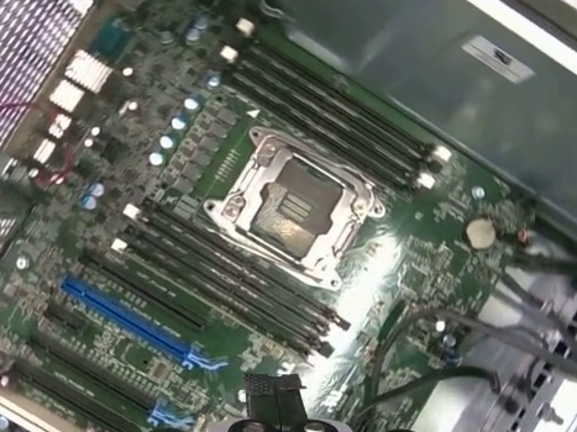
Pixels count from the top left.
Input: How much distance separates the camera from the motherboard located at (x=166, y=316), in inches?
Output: 12.1 inches.
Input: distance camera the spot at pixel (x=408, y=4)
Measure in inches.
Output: 8.6 inches.
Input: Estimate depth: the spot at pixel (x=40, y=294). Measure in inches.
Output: 11.7 inches.
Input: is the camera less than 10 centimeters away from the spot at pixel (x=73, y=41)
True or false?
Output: False.
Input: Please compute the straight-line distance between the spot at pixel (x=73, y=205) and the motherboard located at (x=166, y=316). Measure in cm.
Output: 9.3 centimeters.
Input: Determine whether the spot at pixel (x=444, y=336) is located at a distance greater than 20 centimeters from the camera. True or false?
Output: True.
